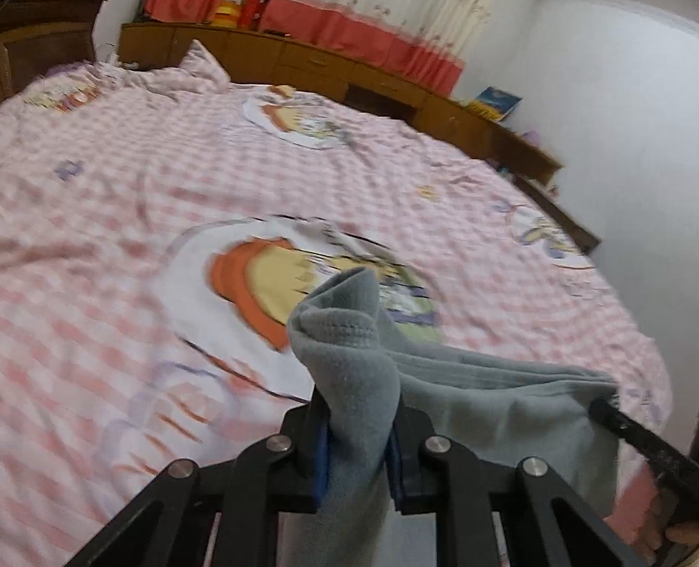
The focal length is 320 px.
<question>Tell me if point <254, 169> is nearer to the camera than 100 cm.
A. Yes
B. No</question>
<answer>A</answer>
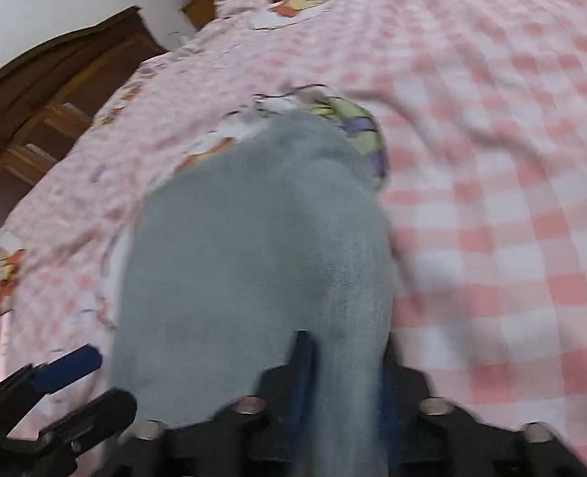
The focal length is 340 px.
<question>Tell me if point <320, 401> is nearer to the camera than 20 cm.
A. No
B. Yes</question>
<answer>B</answer>
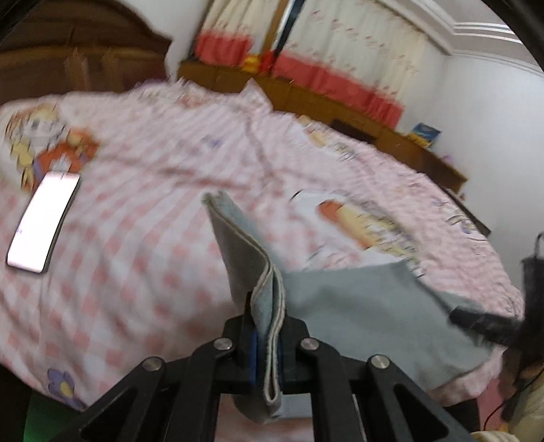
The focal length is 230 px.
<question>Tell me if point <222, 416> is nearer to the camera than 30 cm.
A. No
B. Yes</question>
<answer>B</answer>
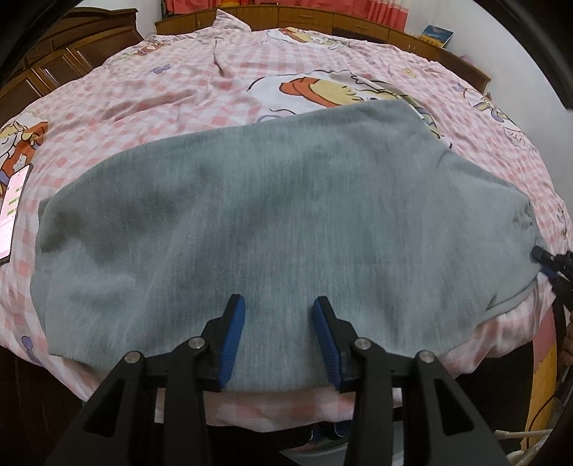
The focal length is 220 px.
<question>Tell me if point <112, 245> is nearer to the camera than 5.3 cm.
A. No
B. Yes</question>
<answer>A</answer>
